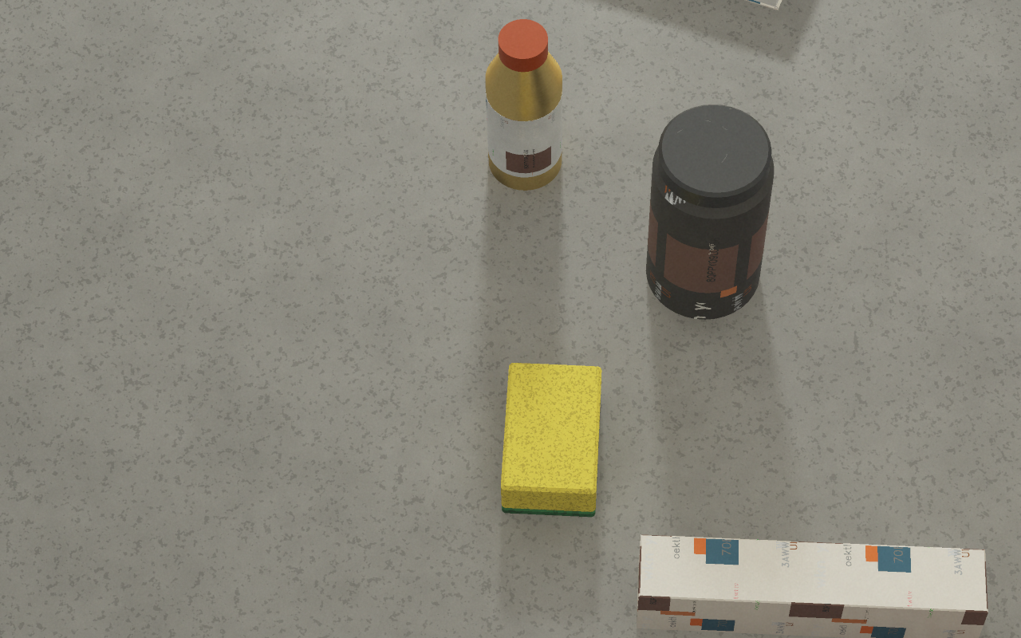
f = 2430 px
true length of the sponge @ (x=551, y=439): 0.09 meters
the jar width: 0.07 meters
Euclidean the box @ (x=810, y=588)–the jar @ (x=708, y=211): 0.22 meters
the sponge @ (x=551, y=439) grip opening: 0.06 meters
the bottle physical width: 0.05 meters
